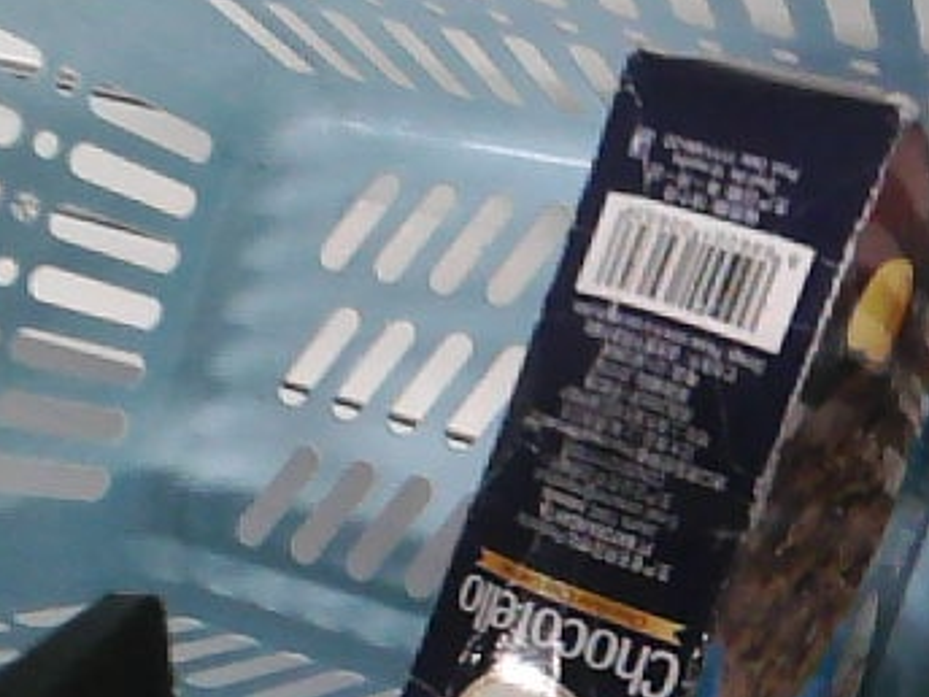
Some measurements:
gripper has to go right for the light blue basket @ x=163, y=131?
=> No.
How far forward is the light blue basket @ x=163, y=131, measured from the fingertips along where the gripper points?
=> 0.267 m in the pointing direction.
